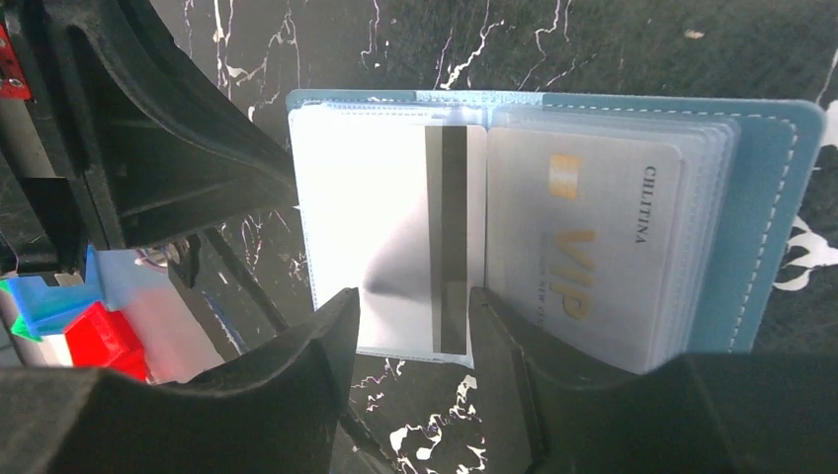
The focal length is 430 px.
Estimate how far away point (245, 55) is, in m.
0.212
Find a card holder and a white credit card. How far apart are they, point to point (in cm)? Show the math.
Card holder: at (731, 147), depth ≈ 9.0 cm
White credit card: at (583, 188), depth ≈ 10.9 cm
Offset across the image ≈ 2.5 cm
Depth offset = 10.9 - 9.0 = 1.9 cm
Total distance = sqrt(offset across the image^2 + depth offset^2) = sqrt(2.5^2 + 1.9^2) = 3.1 cm
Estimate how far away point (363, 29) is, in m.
0.154
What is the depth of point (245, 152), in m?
0.160
